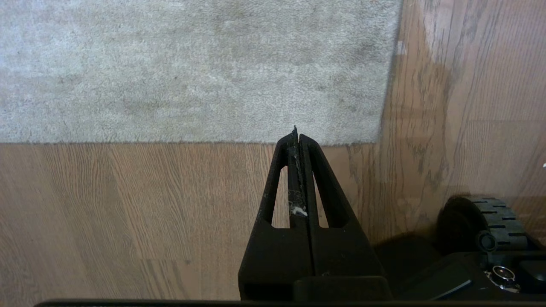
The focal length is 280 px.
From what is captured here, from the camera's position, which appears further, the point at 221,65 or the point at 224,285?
the point at 224,285

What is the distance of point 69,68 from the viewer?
0.441 meters

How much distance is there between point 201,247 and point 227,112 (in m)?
0.312

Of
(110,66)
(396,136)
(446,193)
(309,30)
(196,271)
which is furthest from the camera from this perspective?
(196,271)

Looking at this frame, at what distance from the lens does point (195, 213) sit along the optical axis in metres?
0.558

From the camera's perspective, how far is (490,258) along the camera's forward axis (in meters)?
0.364

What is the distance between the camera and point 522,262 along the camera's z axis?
0.351 metres

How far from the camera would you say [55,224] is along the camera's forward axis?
0.591 meters

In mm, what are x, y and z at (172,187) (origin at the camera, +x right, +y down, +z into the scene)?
(-195, 58, 534)

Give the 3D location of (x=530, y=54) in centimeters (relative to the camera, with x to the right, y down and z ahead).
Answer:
(39.2, -15.8, 42.2)

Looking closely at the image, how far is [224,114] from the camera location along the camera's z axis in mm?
461

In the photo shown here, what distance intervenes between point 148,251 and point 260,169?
0.327m

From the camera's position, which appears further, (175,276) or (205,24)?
(175,276)

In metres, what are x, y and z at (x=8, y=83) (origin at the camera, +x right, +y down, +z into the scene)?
(-0.441, -0.123, 0.456)

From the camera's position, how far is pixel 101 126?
1.576 ft

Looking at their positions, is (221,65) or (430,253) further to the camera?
(430,253)

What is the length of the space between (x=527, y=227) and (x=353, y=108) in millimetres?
454

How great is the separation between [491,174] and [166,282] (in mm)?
715

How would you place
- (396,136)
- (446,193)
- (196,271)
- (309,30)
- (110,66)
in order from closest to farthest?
(309,30), (110,66), (396,136), (446,193), (196,271)

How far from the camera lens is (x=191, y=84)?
443mm

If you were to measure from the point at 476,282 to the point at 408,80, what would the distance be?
0.973 ft

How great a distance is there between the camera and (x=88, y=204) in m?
0.563

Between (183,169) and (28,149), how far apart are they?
0.969 feet
